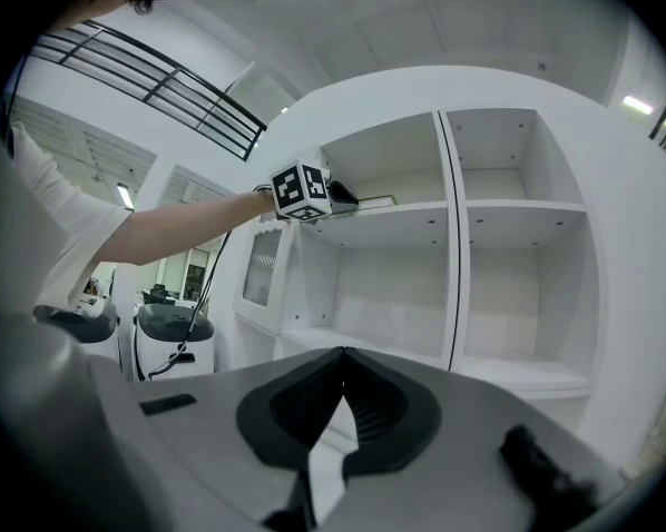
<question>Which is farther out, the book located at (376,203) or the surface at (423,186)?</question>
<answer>The surface at (423,186) sits farther back.</answer>
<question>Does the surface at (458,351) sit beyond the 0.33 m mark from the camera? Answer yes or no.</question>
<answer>no</answer>
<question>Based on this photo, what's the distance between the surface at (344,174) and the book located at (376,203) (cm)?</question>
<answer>Approximately 40 cm.</answer>
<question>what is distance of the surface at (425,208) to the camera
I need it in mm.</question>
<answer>289 mm or so.</answer>
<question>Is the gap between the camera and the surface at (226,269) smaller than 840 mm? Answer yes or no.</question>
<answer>no</answer>
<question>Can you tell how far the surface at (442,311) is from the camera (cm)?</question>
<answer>Close to 42 cm.</answer>
